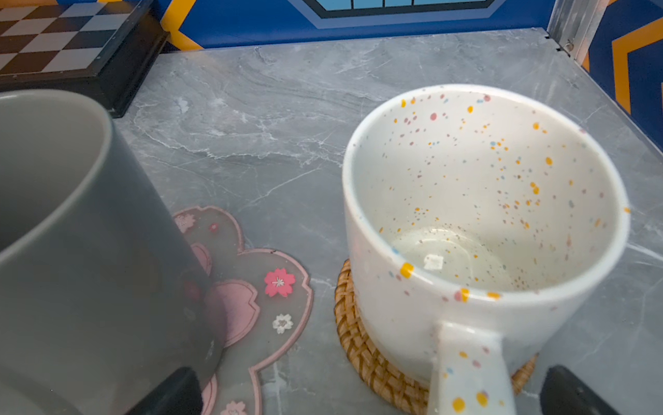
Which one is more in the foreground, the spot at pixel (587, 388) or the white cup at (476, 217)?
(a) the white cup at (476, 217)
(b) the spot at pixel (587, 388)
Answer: b
